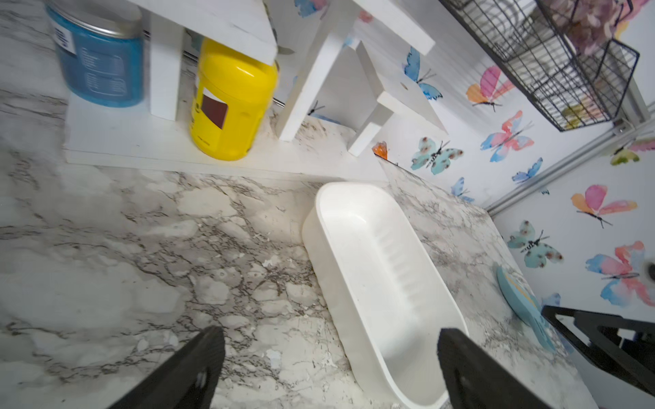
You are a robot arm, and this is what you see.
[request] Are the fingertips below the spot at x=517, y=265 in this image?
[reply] Yes
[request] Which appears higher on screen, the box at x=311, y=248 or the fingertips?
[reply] The box at x=311, y=248
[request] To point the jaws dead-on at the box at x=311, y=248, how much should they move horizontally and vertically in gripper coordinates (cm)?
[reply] Left: 2.3 centimeters / down: 8.1 centimeters
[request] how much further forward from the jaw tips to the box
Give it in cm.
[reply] Approximately 17.0 centimeters
